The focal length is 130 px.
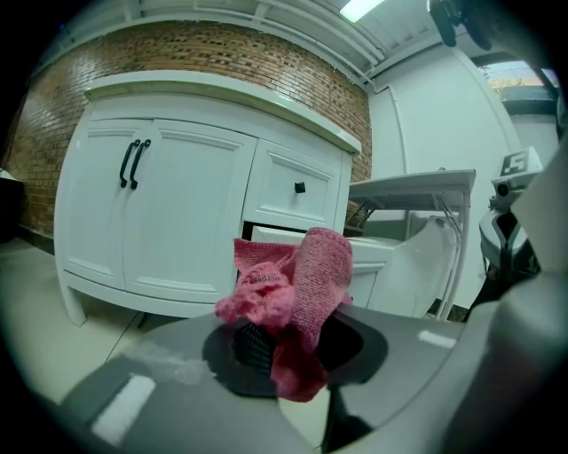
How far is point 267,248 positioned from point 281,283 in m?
0.042

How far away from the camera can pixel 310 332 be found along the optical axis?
0.198ft

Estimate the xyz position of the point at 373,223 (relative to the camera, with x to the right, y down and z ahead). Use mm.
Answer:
(846, -67, 1187)

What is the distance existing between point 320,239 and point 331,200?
38.4 cm

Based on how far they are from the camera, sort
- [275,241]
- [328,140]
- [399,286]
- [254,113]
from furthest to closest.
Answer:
[399,286] > [328,140] > [254,113] > [275,241]

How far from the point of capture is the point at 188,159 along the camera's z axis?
0.832ft

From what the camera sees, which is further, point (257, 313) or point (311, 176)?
point (311, 176)

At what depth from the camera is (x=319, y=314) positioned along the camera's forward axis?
0.213 ft

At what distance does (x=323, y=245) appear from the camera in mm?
78

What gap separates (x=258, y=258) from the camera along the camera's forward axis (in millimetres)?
109

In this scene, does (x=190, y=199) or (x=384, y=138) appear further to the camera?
(x=384, y=138)

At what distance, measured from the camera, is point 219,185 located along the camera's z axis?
0.952 feet

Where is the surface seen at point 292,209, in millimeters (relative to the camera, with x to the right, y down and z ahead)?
(15, -57, 375)

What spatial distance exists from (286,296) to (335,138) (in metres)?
0.502

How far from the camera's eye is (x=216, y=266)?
0.302m

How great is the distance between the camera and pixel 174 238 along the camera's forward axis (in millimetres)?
257

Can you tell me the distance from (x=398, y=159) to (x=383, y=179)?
88.2cm

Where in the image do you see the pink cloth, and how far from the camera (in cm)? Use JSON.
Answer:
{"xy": [297, 285], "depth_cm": 7.1}
